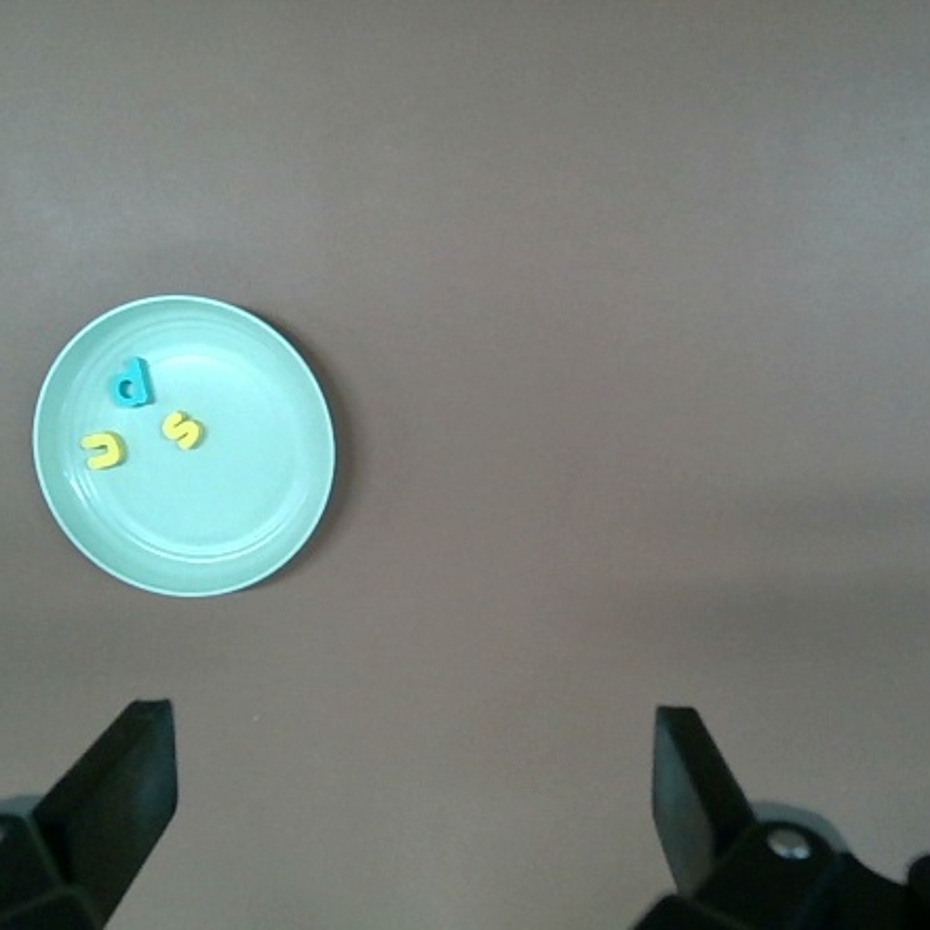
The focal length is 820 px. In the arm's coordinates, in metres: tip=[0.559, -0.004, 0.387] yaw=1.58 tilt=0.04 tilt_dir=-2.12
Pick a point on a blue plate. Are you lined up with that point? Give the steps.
Blue plate: at (201, 519)
Going straight down, the gripper lands at: (471, 460)
Error right in the image ≈ -0.183 m
Error up in the image ≈ -0.038 m
Image right, in the arm's axes = (cos(yaw), sin(yaw)) = (cos(1.58), sin(1.58)) = (-0.009, 1.000)
Image up, in the arm's axes = (-sin(yaw), cos(yaw)) = (-1.000, -0.009)
Move = error right × image right + error up × image up = -0.183 × (-0.009, 1.000) + (-0.038) × (-1.000, -0.009) = (0.040, -0.183) m
Target = tip + move = (0.559, -0.004) + (0.040, -0.183) = (0.599, -0.187) m
Length of the move = √(0.040² + (-0.183)²) = 0.187 m
Lined up (within 0.02 m)? 0.187 ≥ 0.02, so no
